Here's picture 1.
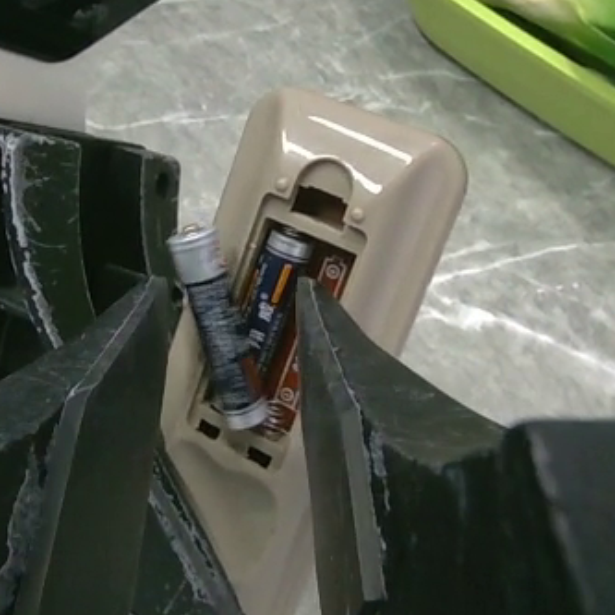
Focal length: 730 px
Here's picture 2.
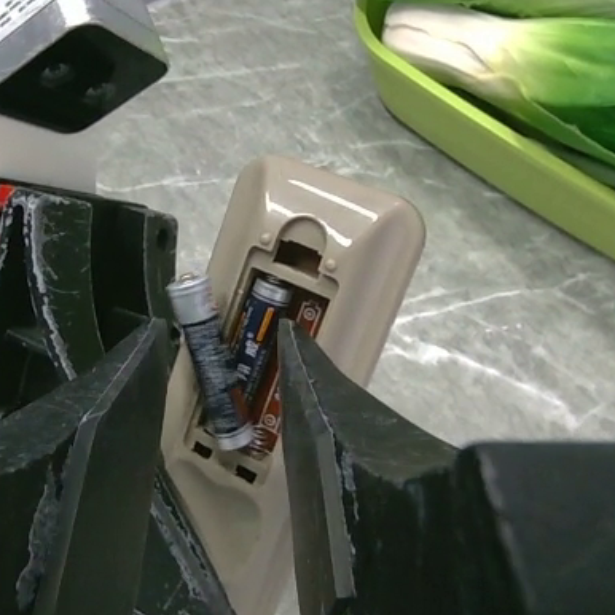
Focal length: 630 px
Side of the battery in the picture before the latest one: left.
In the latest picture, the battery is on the left.
